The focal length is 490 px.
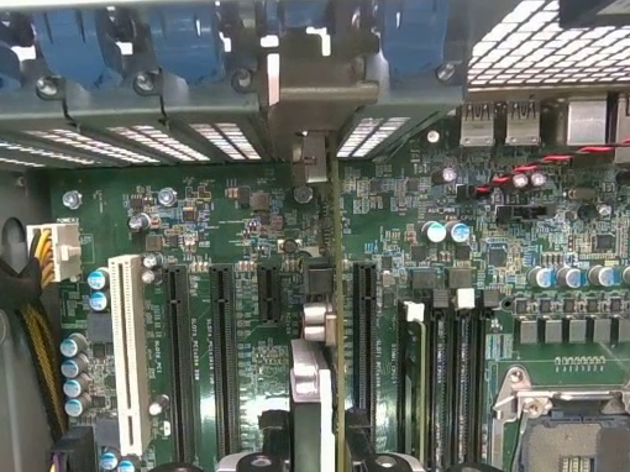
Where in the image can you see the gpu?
(315,368)

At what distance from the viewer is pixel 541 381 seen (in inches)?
8.57

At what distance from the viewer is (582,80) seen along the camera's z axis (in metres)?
0.17

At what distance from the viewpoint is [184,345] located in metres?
0.21

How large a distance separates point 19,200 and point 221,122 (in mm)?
129

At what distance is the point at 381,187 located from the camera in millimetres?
212

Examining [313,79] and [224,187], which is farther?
[224,187]

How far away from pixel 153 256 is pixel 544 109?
170 mm

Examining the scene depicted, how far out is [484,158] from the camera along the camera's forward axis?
0.21 meters

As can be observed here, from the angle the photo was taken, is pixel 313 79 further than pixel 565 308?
No

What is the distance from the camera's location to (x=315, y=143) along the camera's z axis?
0.14 meters

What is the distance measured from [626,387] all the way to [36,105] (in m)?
0.25

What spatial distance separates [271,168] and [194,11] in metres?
0.12

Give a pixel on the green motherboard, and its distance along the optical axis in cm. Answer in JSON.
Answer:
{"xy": [560, 242], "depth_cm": 21.5}

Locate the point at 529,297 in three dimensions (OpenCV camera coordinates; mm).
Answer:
(94, 27, 216)

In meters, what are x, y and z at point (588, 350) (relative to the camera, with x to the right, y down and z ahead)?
(0.121, 0.051, 0.218)

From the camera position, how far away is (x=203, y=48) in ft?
0.29

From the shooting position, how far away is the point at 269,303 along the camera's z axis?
208mm

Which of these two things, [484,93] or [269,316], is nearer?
[484,93]
